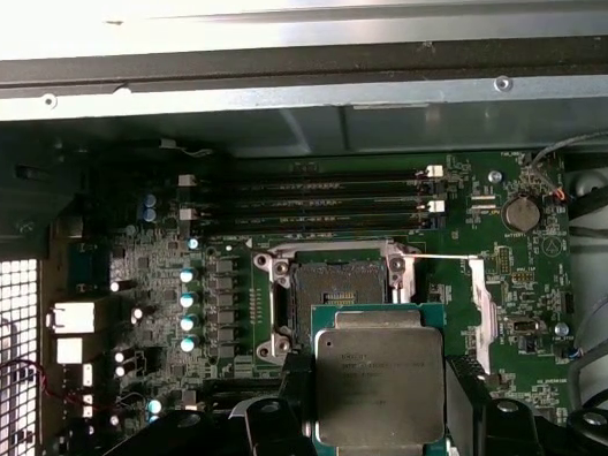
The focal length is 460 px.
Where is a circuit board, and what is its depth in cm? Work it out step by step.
Location: (479, 206)
Opposite edges: (110, 272), (571, 288)
Span in the image = √((571 − 110)² + (288 − 272)²) = 461 px
Physical span ≈ 28.6 cm
Distance = focal length × physical span ÷ span in the image = 460 × 28.6 ÷ 461 = 28.5 cm
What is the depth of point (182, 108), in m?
0.138
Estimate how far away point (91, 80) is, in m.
0.137
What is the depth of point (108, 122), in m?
0.203
